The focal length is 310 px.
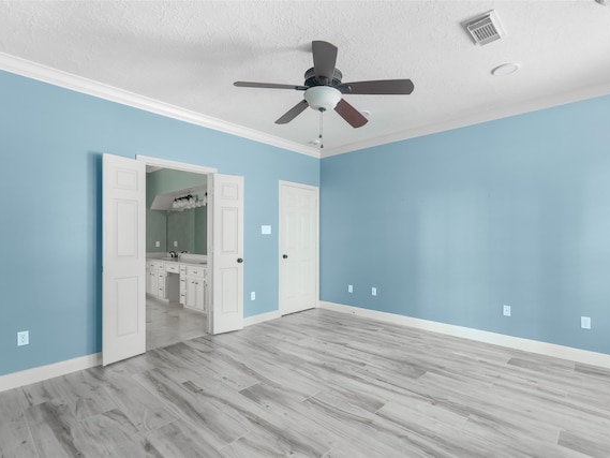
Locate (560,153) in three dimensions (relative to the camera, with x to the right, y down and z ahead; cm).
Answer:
(286, -84, 349)

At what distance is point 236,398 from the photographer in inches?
103

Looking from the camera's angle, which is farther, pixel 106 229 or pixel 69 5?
pixel 106 229

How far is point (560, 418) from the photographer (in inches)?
92.1

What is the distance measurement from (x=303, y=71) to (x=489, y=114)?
255cm

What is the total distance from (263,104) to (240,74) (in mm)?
702

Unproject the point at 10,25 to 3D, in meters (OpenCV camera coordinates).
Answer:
(-2.20, -1.52, 2.35)

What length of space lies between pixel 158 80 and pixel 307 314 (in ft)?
13.1

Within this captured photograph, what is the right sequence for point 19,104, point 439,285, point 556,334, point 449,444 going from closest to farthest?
1. point 449,444
2. point 19,104
3. point 556,334
4. point 439,285

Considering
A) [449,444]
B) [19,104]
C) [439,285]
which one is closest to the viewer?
[449,444]

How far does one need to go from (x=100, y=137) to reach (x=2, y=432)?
266 cm

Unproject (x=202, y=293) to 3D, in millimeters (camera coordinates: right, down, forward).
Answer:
(-1725, 1078, 5255)

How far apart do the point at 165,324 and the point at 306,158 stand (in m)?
3.61

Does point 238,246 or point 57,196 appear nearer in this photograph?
point 57,196

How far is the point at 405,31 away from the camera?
2402 mm

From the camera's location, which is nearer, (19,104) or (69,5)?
(69,5)

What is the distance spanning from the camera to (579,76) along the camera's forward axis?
3083 millimetres

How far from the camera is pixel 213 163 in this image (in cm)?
436

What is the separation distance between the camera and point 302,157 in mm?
5660

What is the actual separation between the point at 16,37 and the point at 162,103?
140 centimetres

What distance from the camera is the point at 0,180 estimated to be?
9.08 feet

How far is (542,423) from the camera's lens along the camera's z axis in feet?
7.50

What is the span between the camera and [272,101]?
11.9 ft
